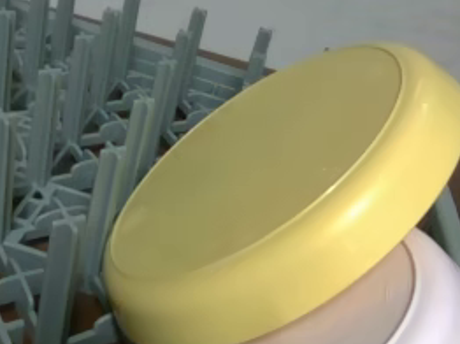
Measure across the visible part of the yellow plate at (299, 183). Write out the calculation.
True span ≈ 15.9 cm
Edges: (117, 315), (450, 77)
Span in pixels = √((450 - 117)² + (315 - 77)²) = 409 px
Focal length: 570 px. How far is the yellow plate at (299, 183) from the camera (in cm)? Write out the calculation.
Depth = focal length · true span / span in pixels = 570 · 15.9 / 409 = 22.2 cm
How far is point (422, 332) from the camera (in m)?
0.166
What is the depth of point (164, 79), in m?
0.423
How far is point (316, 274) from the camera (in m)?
0.178
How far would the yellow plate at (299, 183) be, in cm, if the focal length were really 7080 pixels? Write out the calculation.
Depth = focal length · true span / span in pixels = 7080 · 15.9 / 409 = 275.2 cm
